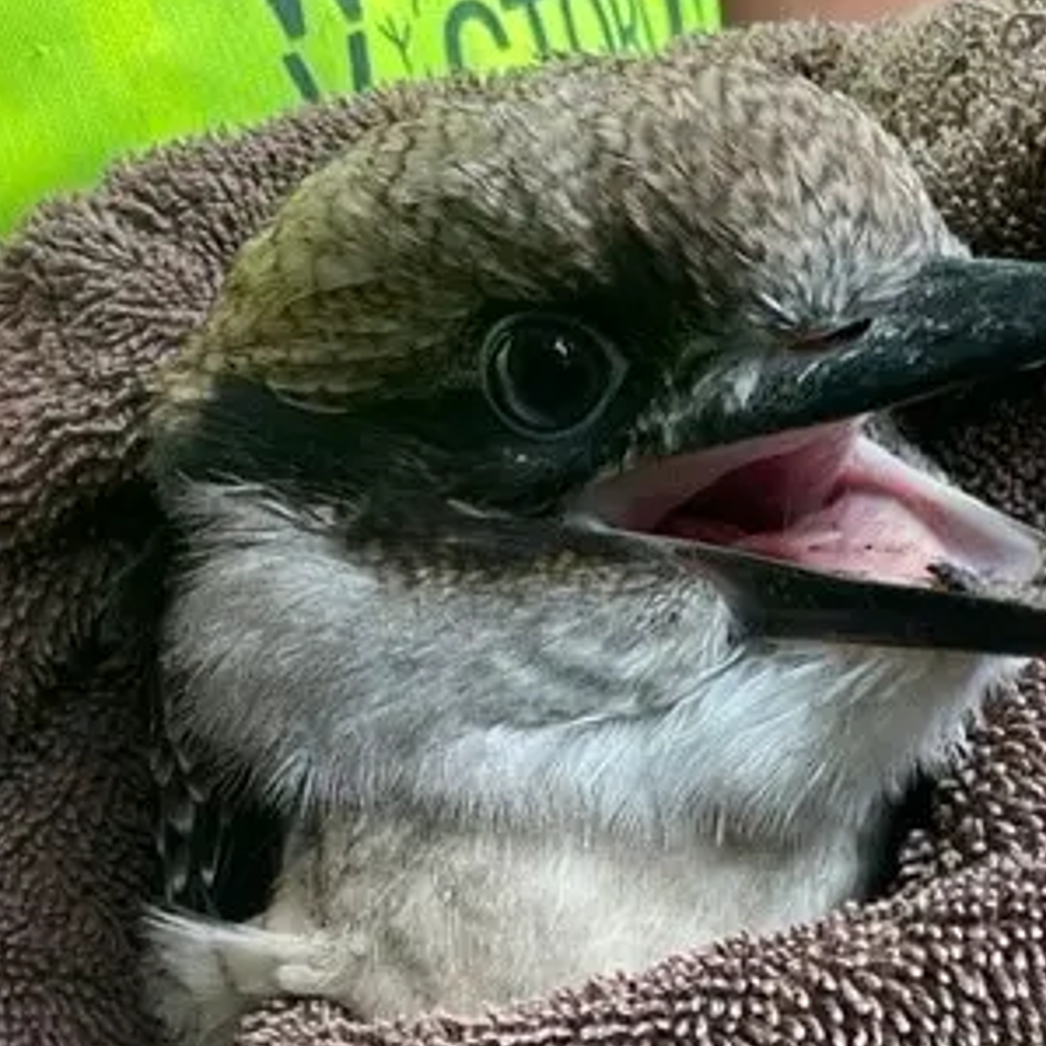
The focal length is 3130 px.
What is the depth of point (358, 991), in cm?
37.2
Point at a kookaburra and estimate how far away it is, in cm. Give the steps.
Location: (592, 536)
Opposite edges: (162, 1019), (918, 180)
Span in pixels = √((918 − 162)² + (1019 − 180)²) = 1129 px
Physical span ≈ 13.6 cm
Depth = focal length × physical span ÷ span in pixels = 3130 × 13.6 ÷ 1129 = 37.7 cm
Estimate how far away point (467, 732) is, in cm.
38.1
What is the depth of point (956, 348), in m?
0.351
